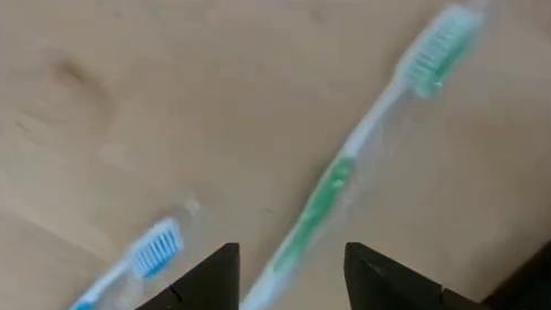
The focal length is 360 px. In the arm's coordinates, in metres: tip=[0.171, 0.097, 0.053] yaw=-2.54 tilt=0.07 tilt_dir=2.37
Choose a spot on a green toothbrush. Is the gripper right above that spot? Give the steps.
Green toothbrush: pixel (320, 202)
Going straight down, the gripper lands at: (278, 178)
Gap right in the picture: about 0.020 m
Gap up in the picture: about -0.013 m
Picture right, in the arm's axes = (cos(yaw), sin(yaw)) = (cos(-2.54), sin(-2.54)) = (-0.824, -0.566)
Picture up, in the arm's axes = (-sin(yaw), cos(yaw)) = (0.566, -0.824)
Move = gap right * picture right + gap up * picture up = 0.020 * (-0.824, -0.566) + (-0.013) * (0.566, -0.824) = (-0.024, -0.001) m
New position = tip + move = (0.171, 0.097) + (-0.024, -0.001) = (0.147, 0.096) m
Distance to move = sqrt((-0.024)^2 + (-0.001)^2) = 0.024 m
Lined up (within 0.02 m)? 0.024 >= 0.02, so no
